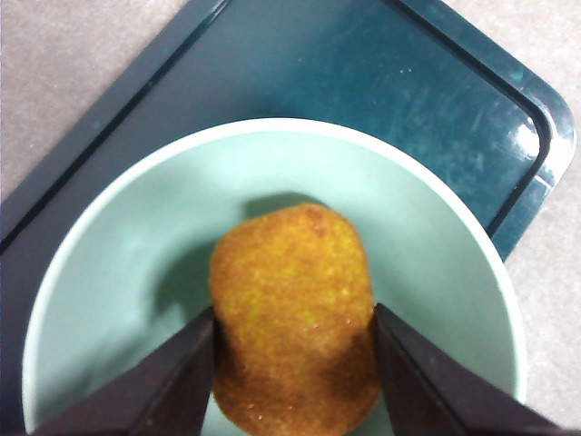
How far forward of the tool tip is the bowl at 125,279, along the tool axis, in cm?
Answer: 0.6 centimeters
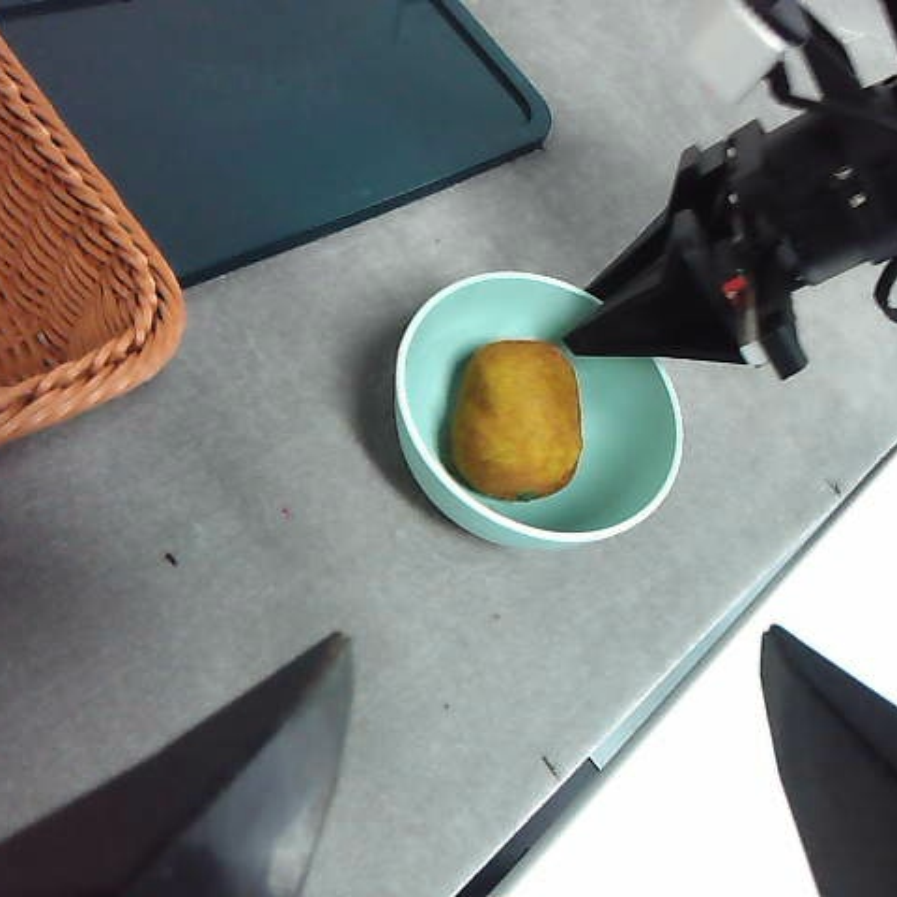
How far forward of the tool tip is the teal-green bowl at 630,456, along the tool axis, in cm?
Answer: 23.7 centimeters
